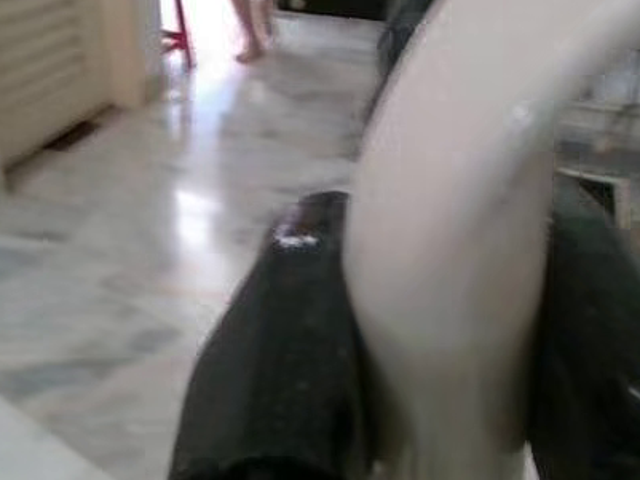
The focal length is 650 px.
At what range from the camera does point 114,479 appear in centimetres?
96.1

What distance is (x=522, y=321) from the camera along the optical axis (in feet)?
0.21

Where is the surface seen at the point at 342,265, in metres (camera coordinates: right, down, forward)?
(0.003, 0.003, 0.070)

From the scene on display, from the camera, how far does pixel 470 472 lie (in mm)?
74

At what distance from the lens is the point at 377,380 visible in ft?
0.22

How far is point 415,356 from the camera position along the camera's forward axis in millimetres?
64

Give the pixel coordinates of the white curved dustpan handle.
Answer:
(556,21)

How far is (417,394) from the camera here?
0.218 feet

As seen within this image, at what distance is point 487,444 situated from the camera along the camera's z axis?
0.07 meters

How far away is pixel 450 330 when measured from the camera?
0.06m
